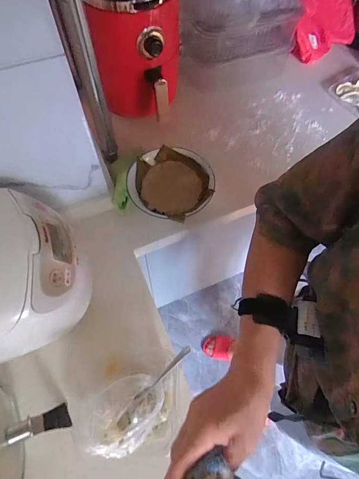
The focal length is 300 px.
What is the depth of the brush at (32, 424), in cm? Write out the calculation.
Edges: (1, 444), (72, 422)
Actual span parallel to the image plane: about 11.5 cm
Apparent span = sqrt((72 - 1)^2 + (444 - 422)^2) = 74 px
Depth = focal length * actual span / apparent span = 300 * 11.5 / 74 = 46.6 cm
